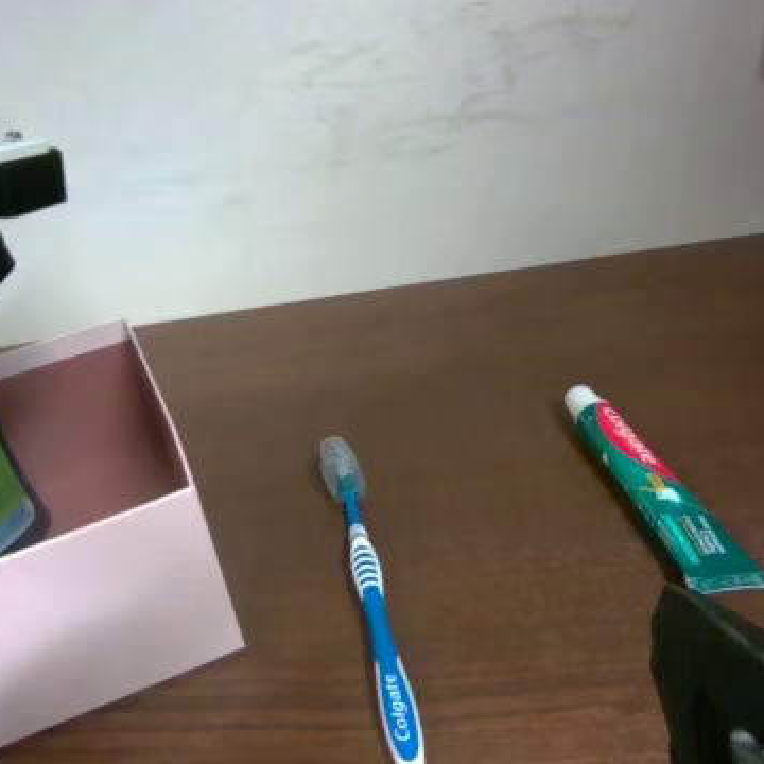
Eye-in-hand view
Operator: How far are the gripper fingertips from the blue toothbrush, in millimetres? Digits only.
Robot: 273
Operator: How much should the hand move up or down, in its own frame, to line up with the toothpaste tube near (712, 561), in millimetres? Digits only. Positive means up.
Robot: -116
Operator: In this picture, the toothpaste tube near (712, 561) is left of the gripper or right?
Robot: right
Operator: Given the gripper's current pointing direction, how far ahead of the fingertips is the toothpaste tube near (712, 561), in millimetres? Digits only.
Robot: 156
